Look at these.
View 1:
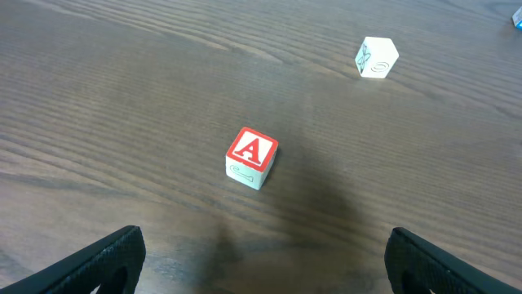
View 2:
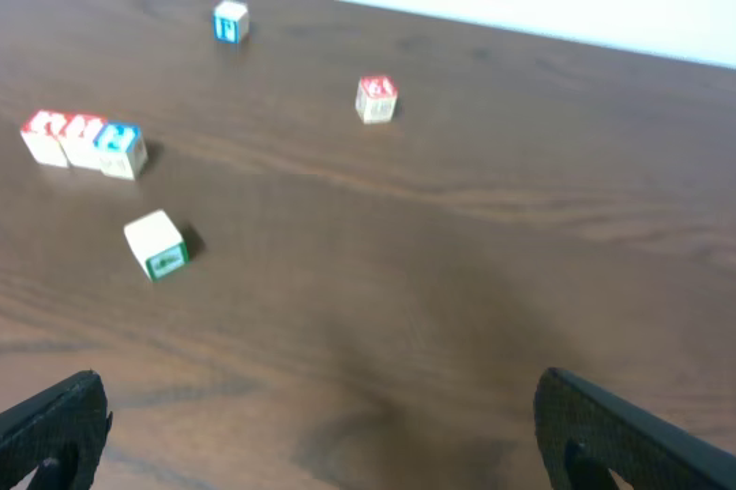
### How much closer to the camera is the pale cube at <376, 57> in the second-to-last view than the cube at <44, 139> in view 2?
8.2 cm.

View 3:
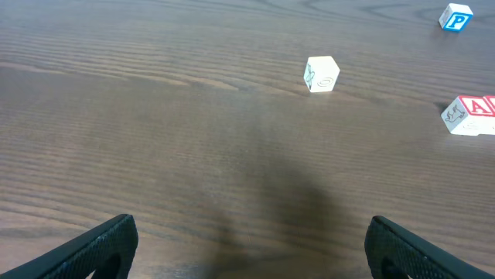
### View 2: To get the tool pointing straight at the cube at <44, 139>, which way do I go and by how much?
Left by 21.9 cm / up by 0.0 cm.

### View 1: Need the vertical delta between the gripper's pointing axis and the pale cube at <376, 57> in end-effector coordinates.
Up by 3.6 cm.

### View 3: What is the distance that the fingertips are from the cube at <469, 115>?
28.1 cm.

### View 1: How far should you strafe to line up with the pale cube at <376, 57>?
Right by 11.7 cm.

